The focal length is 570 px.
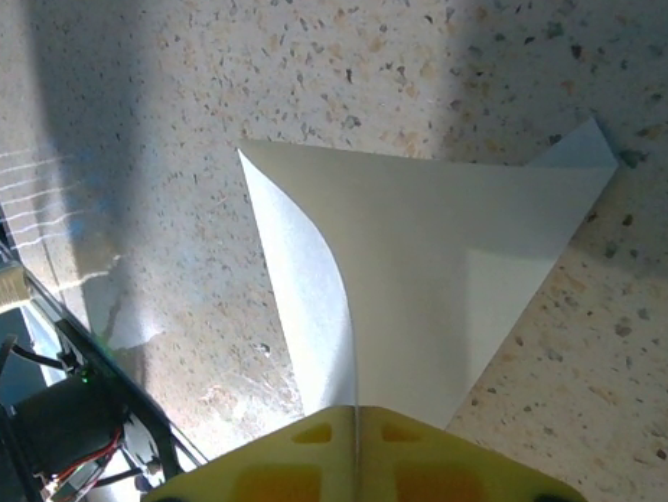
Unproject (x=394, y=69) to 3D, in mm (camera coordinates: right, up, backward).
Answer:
(14, 42, -130)

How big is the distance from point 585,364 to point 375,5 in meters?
0.092

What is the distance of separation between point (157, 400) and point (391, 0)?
0.330 meters

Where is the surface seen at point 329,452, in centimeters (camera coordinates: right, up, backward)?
(-0.1, -2.6, -7.5)

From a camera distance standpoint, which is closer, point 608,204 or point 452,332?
point 608,204

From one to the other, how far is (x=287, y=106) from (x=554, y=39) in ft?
0.278

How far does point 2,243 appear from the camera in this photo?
65.1 centimetres

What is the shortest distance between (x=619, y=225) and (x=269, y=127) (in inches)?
4.28

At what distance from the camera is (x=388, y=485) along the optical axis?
0.068 metres

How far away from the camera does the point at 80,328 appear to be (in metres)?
0.494

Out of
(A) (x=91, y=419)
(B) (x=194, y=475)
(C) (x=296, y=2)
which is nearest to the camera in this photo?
(B) (x=194, y=475)

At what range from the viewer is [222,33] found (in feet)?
0.580

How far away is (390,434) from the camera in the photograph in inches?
3.23

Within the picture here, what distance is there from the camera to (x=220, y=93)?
190mm

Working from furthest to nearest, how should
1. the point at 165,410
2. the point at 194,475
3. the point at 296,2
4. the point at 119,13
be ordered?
the point at 165,410 → the point at 119,13 → the point at 296,2 → the point at 194,475

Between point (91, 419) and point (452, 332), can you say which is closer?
point (452, 332)

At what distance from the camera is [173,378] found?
338mm

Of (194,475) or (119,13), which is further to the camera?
(119,13)

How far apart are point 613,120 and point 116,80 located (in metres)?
0.220

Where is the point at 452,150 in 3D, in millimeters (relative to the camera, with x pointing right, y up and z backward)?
(27, 23, -125)

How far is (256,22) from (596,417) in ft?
0.447

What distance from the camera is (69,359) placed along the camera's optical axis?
495 millimetres

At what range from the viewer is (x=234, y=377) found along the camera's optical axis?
26.7 cm
